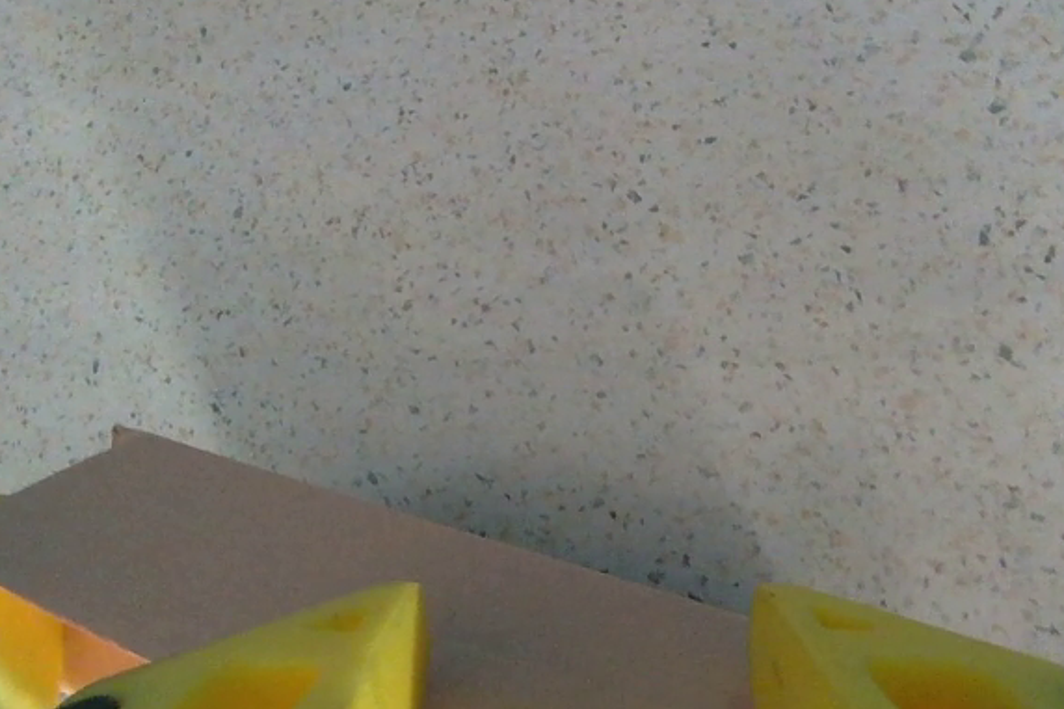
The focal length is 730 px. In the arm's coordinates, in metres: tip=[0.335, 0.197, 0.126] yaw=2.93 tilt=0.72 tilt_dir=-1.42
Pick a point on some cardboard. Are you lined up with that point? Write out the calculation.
Cardboard: at (577, 678)
Where the gripper would land if lowered vertically: (615, 607)
Offset right in the picture ≈ -0.003 m
Offset up in the picture ≈ -0.008 m
Picture right, in the arm's axes = (cos(yaw), sin(yaw)) = (cos(2.93), sin(2.93)) = (-0.978, 0.210)
Picture up, in the arm's axes = (-sin(yaw), cos(yaw)) = (-0.210, -0.978)
Move = offset right × picture right + offset up × picture up = -0.003 × (-0.978, 0.210) + (-0.008) × (-0.210, -0.978) = (0.005, 0.007) m
Target = tip + move = (0.335, 0.197) + (0.005, 0.007) = (0.340, 0.204) m
Distance to move = √(0.005² + 0.007²) = 0.009 m
Lined up (within 0.02 m)? 0.009 < 0.02, so yes
